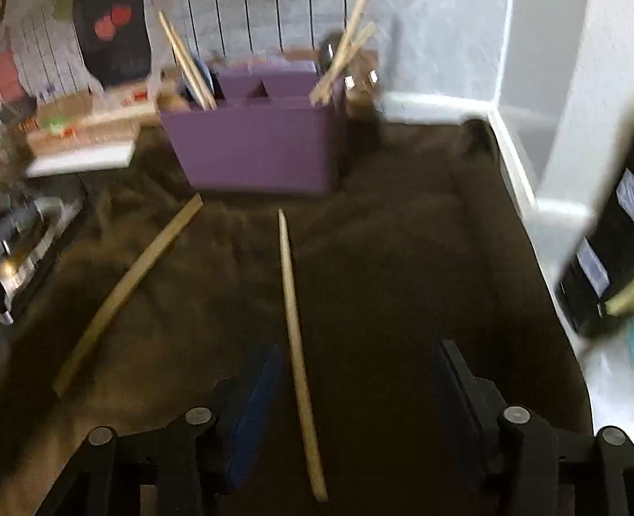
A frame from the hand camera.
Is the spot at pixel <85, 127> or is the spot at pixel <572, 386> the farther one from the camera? the spot at pixel <85, 127>
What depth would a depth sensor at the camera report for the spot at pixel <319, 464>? 178 mm
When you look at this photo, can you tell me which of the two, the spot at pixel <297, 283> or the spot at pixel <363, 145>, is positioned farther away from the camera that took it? the spot at pixel <363, 145>
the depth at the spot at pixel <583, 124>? 180 mm
